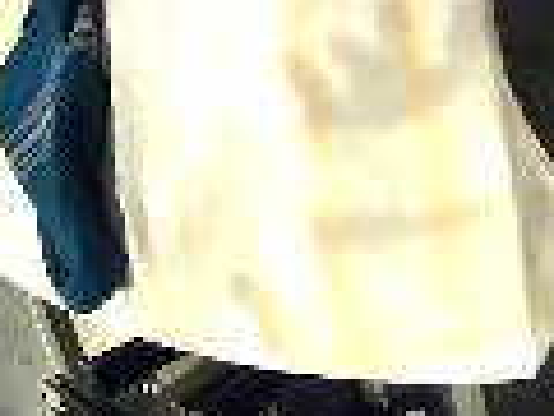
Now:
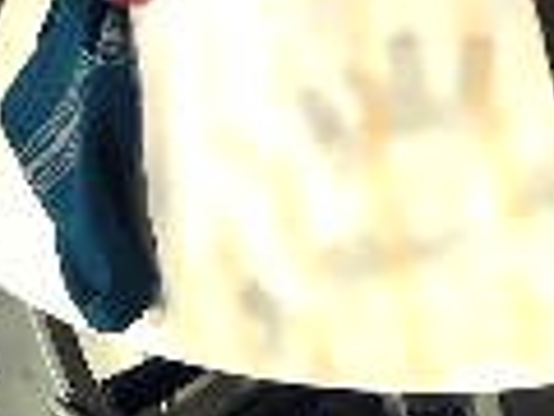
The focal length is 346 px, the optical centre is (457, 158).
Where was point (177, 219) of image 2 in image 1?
[146, 201]
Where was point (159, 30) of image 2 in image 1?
[129, 18]
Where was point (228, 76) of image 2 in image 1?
[195, 63]
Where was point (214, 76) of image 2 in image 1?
[183, 63]
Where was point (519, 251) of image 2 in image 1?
[465, 245]
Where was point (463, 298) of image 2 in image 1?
[410, 289]
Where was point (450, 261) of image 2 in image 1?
[397, 251]
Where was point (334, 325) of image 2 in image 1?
[290, 310]
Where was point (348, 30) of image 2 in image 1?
[305, 17]
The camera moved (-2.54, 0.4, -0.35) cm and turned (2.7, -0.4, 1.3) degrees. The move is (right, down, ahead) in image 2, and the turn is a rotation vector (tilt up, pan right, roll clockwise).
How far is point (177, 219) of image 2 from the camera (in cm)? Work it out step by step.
In image 1: (146, 201)
Lens distortion: too large to triangulate
Estimated depth ≈ 21.8 cm
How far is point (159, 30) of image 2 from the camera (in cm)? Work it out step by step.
In image 1: (129, 18)
Lens distortion: too large to triangulate
Estimated depth ≈ 23.1 cm
